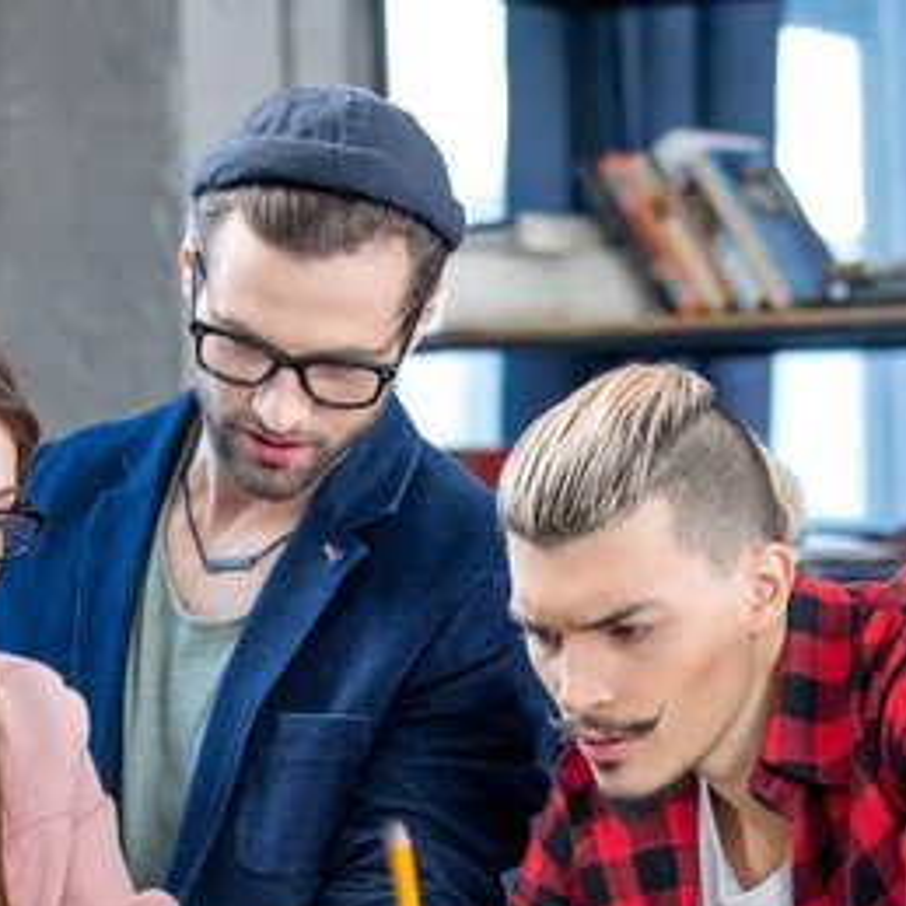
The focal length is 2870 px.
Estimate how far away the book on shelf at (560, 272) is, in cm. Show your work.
Edge pixels: (439, 311), (655, 304)
True size ≈ 29.8 cm
Size in pixels = √((655 - 439)² + (311 - 304)²) = 216 px
Distance = focal length × true size / size in pixels = 2870 × 29.8 / 216 = 396.0 cm
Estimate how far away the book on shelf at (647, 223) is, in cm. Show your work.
Edge pixels: (605, 153), (710, 313)
True size ≈ 26.0 cm
Size in pixels = √((710 - 605)² + (313 - 153)²) = 191 px
Distance = focal length × true size / size in pixels = 2870 × 26.0 / 191 = 390.7 cm
